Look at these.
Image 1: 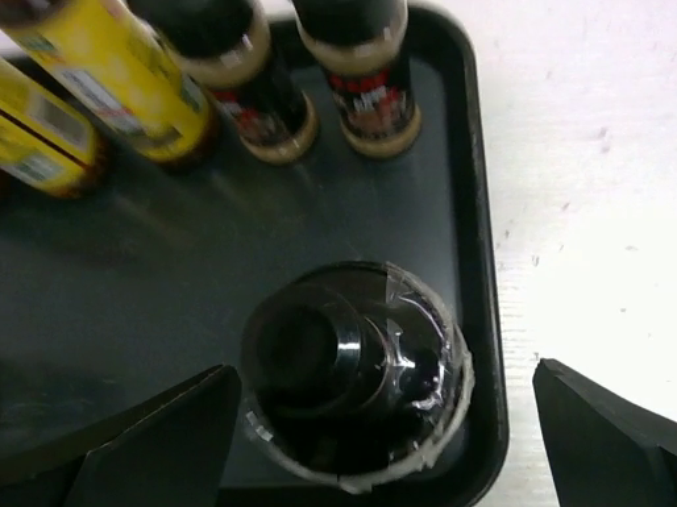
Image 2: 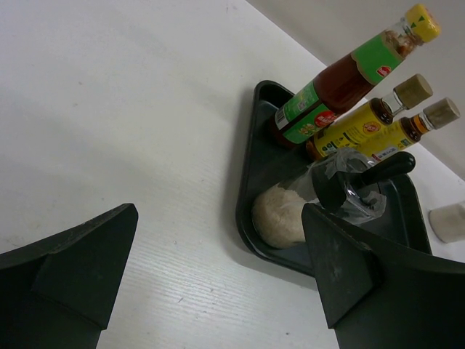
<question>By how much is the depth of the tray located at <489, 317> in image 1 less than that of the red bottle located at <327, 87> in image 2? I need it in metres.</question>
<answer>0.076</answer>
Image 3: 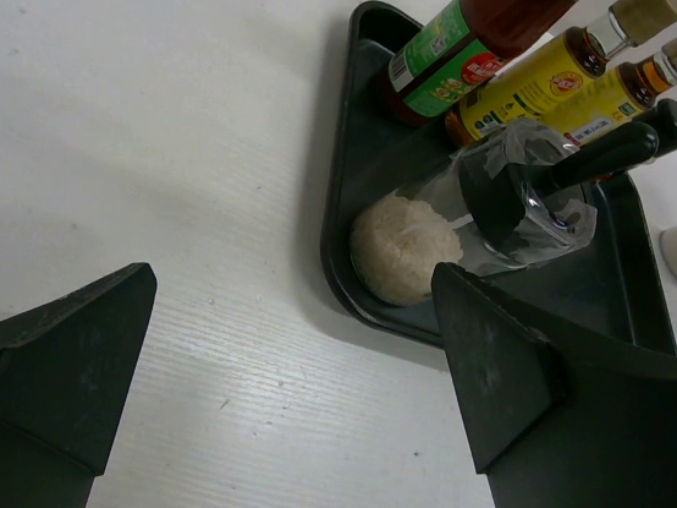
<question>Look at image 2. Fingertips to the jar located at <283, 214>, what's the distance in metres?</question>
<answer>0.130</answer>
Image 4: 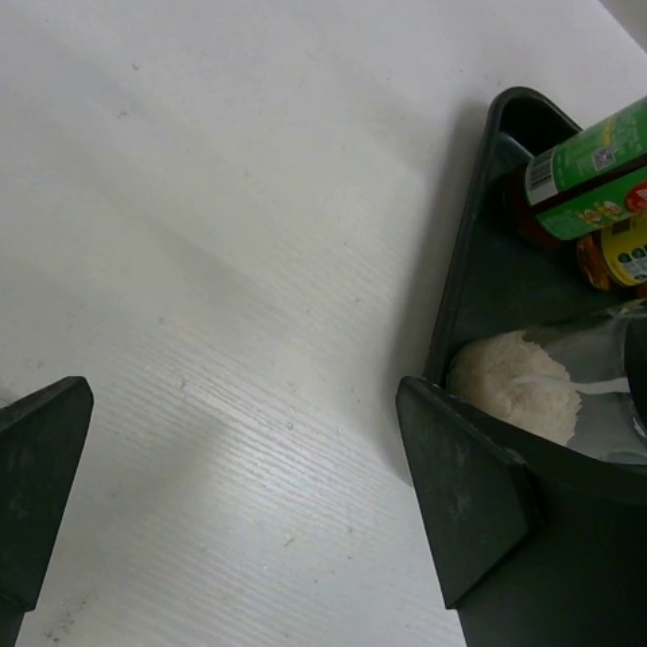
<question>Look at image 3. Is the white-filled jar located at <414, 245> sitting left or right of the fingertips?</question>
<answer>right</answer>
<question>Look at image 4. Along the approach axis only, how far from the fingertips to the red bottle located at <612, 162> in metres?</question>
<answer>0.142</answer>
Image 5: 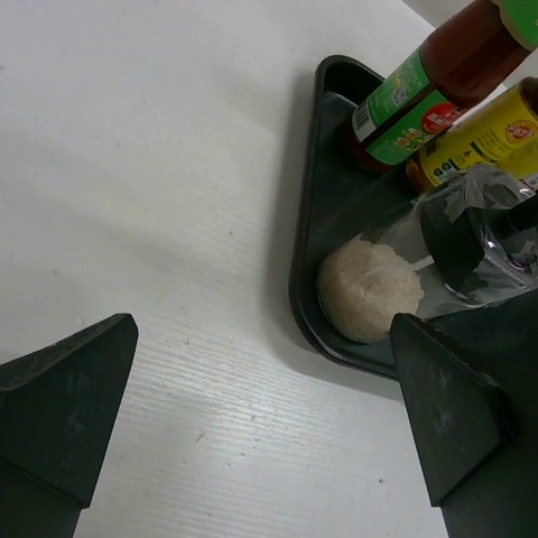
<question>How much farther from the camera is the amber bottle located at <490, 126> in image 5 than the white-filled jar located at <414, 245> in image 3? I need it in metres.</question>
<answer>0.054</answer>
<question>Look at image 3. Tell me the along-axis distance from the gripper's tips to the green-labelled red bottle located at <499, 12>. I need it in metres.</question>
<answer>0.174</answer>
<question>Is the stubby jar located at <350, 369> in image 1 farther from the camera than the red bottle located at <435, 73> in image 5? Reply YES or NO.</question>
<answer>NO</answer>
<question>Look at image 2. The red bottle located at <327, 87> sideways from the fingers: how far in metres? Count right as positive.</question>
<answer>+0.110</answer>
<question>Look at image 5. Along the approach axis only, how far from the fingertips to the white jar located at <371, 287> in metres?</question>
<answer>0.065</answer>
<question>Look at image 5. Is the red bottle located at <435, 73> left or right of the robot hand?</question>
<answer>right</answer>
